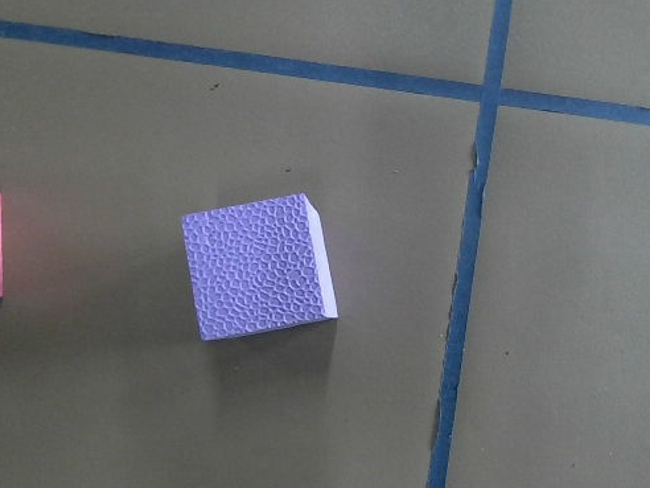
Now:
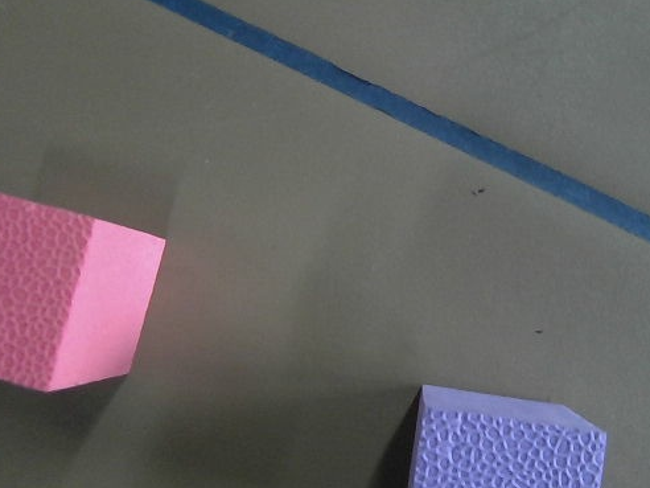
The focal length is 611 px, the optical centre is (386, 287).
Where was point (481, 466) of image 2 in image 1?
[230, 241]
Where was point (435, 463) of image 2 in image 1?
[199, 250]
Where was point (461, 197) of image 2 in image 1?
[203, 94]
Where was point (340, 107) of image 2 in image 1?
[97, 60]
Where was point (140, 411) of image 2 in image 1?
[20, 322]
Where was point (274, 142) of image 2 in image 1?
[57, 99]
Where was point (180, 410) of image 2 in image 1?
[49, 311]
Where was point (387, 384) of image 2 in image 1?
hidden
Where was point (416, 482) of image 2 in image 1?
[191, 266]
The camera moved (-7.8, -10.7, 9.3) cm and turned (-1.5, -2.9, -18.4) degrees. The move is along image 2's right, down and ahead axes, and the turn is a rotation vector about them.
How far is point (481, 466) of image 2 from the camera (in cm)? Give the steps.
In image 1: (230, 241)
Lens distortion: small
Without the rotation = (230, 241) rotated by (1.5, 2.9, 18.4) degrees = (286, 184)
Parallax in y = 184 − 466 = -282 px
Pixels from centre = 184 − 287 = -103 px
Depth = (focal length × move down − pixels from centre × move ahead) ÷ parallax = (611 × (-10.7) − (-103) × 9.3) ÷ (-282) = (-6537.7 − (-957.9)) ÷ (-282) = -5579.8 ÷ (-282) = 19.8 cm
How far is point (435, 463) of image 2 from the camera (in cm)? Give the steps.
In image 1: (199, 250)
Lens distortion: small
Without the rotation = (199, 250) rotated by (1.5, 2.9, 18.4) degrees = (255, 183)
Parallax in y = 183 − 463 = -280 px
Pixels from centre = 183 − 287 = -104 px
Depth = (focal length × move down − pixels from centre × move ahead) ÷ parallax = (611 × (-10.7) − (-104) × 9.3) ÷ (-280) = (-6537.7 − (-967.2)) ÷ (-280) = -5570.5 ÷ (-280) = 19.9 cm
